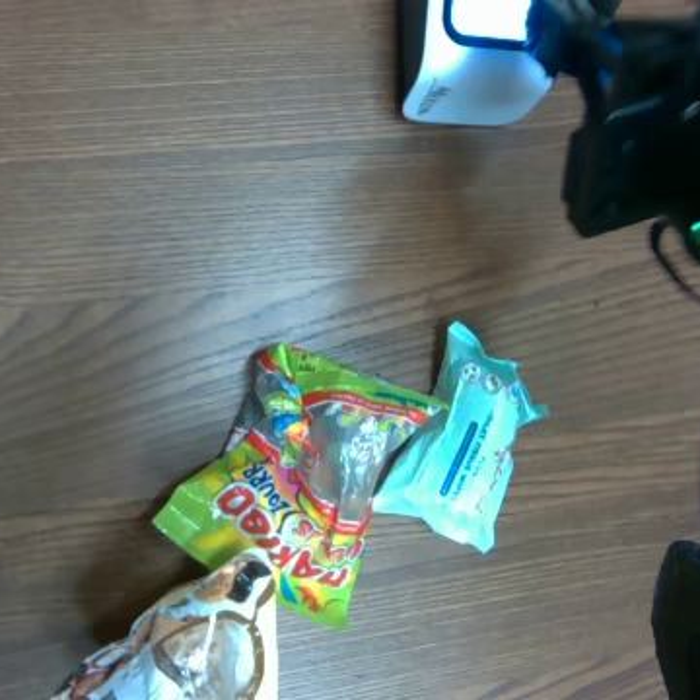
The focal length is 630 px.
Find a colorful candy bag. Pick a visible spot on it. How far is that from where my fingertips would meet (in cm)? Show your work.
Where the fingertips would meet: at (308, 575), depth ≈ 9.5 cm
Colorful candy bag: at (279, 496), depth ≈ 36.7 cm
Forward = object depth − fingertip depth = 36.7 − 9.5 = 27.2 cm
Right of the fingertips ≈ -2.0 cm
Down from the fingertips ≈ 5.0 cm
Distance = √(forward² + right² + down²) = √(27.2² + (-2.0)² + 5.0²) = 27.7 cm
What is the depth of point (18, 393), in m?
0.380
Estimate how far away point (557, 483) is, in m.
0.446
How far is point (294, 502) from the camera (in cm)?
36.8
